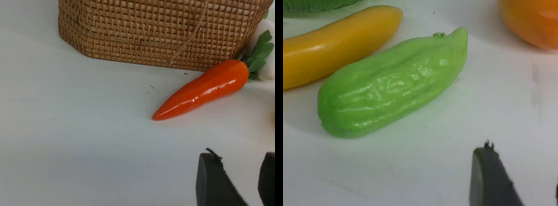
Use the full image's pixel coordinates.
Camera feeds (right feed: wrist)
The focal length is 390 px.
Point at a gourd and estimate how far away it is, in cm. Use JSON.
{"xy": [394, 82], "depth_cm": 25.0}
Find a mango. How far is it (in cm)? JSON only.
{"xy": [540, 1], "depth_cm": 30.6}
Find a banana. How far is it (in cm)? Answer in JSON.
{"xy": [295, 53], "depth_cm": 28.6}
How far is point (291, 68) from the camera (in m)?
0.285
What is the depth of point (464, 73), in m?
0.311
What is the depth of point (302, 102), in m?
0.291
